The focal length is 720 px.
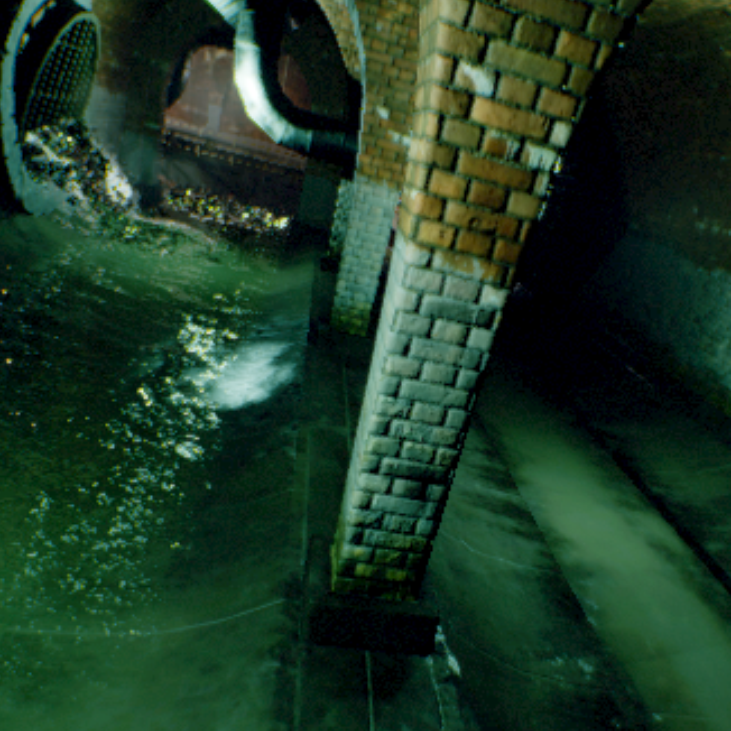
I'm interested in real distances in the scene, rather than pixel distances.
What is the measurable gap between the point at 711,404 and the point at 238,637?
24.7 feet

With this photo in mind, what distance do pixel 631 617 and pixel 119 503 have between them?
3667 mm

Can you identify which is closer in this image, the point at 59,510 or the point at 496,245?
the point at 496,245

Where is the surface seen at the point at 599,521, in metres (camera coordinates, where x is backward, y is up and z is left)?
(-6.44, -1.48, -2.22)

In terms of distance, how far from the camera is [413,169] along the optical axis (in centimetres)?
297

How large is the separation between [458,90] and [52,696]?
9.87ft

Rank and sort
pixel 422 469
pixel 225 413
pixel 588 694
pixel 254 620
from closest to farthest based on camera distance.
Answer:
pixel 422 469 < pixel 254 620 < pixel 588 694 < pixel 225 413

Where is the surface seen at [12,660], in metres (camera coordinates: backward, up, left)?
(-3.36, -1.37, 1.60)

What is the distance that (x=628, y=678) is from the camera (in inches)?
167

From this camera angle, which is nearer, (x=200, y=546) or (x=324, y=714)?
(x=324, y=714)

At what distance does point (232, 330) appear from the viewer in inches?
365

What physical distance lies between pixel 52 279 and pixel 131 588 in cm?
669

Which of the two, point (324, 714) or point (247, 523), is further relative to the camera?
point (247, 523)

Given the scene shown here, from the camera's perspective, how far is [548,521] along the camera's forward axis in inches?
245

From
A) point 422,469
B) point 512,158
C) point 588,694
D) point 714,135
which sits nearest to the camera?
point 512,158

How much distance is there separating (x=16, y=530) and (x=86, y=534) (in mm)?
474

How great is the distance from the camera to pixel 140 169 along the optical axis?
1704 cm

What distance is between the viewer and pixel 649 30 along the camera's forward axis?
29.0 feet

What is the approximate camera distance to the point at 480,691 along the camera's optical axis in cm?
334

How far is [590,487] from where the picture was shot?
7.19m

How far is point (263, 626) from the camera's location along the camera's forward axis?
11.3 feet

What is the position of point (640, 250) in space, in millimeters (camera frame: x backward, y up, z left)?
(-11889, 1902, -4653)

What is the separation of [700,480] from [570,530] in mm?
2352
